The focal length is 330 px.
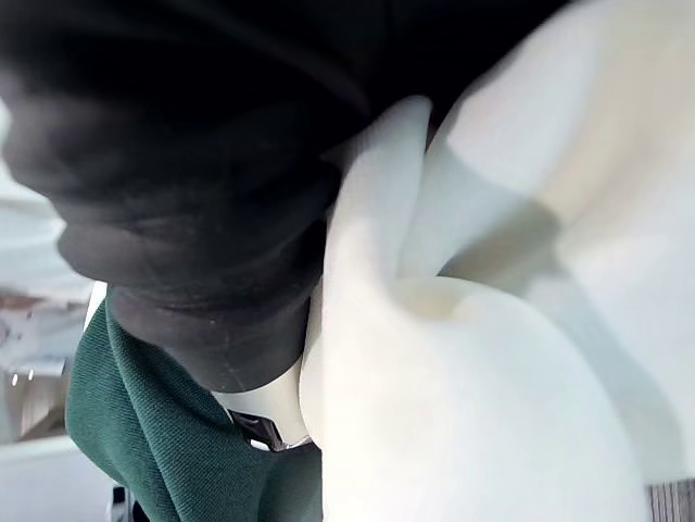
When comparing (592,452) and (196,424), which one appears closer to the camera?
(592,452)

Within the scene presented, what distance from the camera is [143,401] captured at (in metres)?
0.087

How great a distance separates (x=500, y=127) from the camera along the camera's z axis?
0.062m

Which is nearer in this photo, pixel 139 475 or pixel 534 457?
pixel 534 457

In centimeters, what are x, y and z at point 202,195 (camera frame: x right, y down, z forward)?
(-2.1, -1.2, 5.1)

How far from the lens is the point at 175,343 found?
0.070 metres

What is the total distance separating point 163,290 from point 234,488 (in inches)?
2.64

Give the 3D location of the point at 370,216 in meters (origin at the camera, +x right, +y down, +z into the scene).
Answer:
(0.006, -0.011, 0.062)

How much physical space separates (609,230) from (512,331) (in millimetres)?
28

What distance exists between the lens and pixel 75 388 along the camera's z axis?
3.73 inches

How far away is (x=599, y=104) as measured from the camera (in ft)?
0.202

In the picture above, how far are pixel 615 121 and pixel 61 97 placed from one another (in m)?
0.090

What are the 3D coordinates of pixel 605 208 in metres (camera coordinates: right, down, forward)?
(0.053, -0.013, 0.065)

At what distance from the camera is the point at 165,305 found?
0.066 metres

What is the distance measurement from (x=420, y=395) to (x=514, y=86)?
0.195 ft

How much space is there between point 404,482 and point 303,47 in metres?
0.073

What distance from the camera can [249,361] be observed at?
74 mm

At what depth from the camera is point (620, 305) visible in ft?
0.211

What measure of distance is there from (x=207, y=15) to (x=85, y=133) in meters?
0.022

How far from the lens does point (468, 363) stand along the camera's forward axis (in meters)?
0.060

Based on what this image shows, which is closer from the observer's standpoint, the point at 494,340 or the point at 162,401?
the point at 494,340
